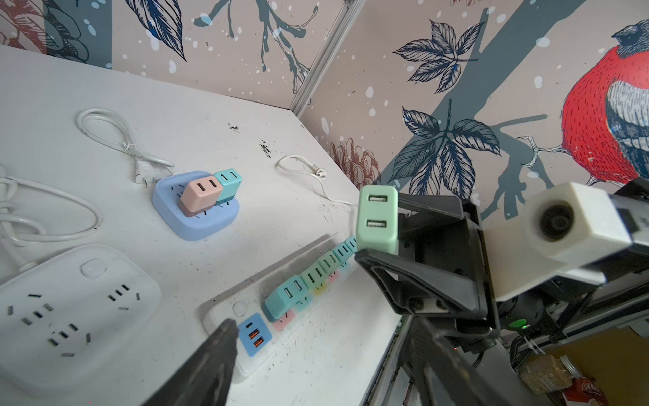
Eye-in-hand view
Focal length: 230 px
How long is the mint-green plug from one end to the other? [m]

Roughly 0.041 m

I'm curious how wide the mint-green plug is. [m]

Roughly 0.027 m

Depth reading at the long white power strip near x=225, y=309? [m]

Roughly 0.263 m

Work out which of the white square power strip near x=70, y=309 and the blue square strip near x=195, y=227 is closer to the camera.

The white square power strip

